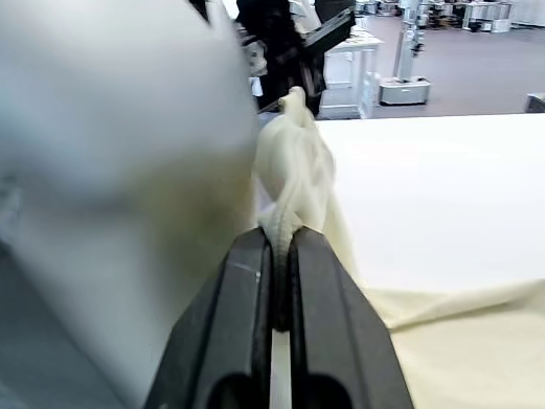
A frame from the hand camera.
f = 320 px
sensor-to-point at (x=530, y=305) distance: 11.8 inches
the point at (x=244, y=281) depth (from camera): 2.7 inches
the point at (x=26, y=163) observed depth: 3.7 inches
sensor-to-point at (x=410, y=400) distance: 2.1 inches
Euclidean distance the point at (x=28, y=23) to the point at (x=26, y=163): 1.6 inches
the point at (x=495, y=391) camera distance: 9.3 inches
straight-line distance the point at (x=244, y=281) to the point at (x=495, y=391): 10.9 inches
